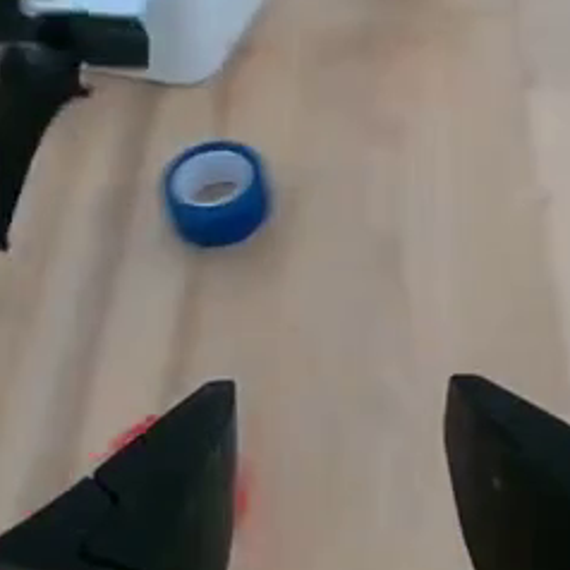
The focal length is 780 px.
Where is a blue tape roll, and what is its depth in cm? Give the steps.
Pixel: (216, 176)
Edges: (166, 203), (267, 183)
Size in the image = √((267 - 166)² + (203 - 183)²) = 103 px
True size ≈ 5.7 cm
Distance from the camera = focal length × true size / size in the image = 780 × 5.7 / 103 = 43.2 cm
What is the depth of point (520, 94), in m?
0.475
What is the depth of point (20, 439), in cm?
38.8
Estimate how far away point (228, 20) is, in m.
0.526
